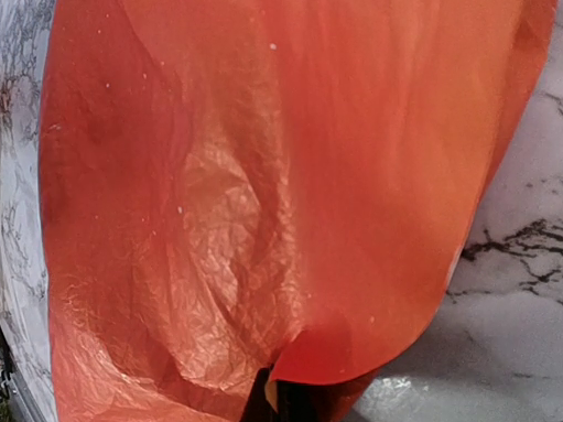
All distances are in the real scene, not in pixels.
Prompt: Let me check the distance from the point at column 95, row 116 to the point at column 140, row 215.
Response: 0.050 metres.

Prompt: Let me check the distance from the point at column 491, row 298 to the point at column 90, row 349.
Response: 0.141 metres.

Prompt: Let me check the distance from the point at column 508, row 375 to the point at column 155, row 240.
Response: 0.105 metres.

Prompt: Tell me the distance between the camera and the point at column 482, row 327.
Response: 0.067 metres.

